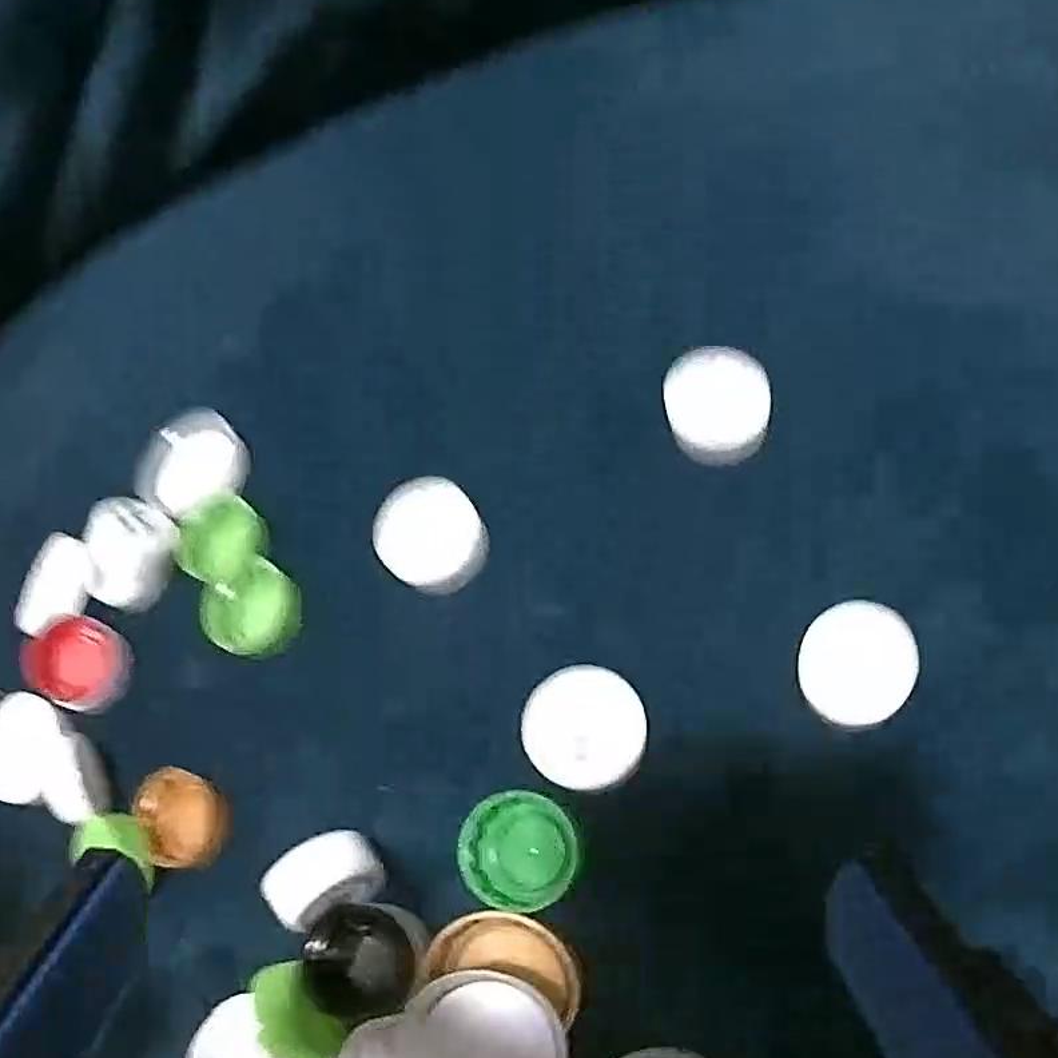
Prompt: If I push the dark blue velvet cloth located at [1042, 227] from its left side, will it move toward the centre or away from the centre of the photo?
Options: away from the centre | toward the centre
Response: away from the centre

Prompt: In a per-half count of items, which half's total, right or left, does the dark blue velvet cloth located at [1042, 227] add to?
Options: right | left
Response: right

